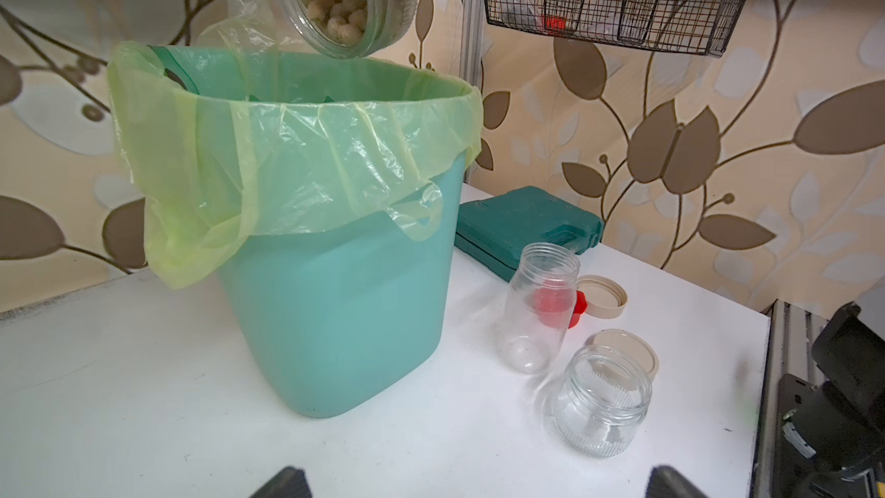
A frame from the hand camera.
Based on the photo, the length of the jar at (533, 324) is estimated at 141mm.
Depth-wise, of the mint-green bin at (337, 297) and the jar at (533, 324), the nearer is the mint-green bin.
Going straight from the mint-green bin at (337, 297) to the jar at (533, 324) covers 200mm.
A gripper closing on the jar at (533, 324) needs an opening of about 70mm.
